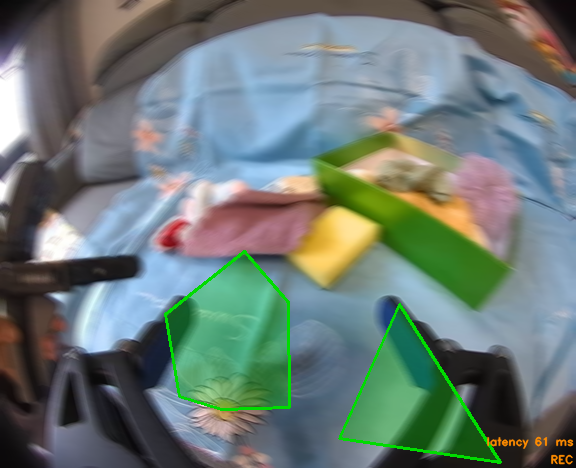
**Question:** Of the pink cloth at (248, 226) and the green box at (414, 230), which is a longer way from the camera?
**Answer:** pink cloth

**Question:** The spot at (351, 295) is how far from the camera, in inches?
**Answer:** 8.1

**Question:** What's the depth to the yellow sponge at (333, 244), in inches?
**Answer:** 8.7

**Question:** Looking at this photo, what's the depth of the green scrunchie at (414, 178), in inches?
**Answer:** 8.5

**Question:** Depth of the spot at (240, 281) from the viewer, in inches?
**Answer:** 9.4

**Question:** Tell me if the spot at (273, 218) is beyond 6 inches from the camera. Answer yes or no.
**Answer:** yes

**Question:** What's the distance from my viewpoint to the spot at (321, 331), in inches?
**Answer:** 7.2

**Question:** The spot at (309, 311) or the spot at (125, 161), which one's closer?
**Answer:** spot at (309, 311)

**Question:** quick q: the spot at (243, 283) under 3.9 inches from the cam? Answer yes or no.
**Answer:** no

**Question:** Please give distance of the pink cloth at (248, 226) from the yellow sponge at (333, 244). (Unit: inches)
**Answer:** 3.6

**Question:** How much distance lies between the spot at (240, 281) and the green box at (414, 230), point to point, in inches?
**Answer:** 7.6

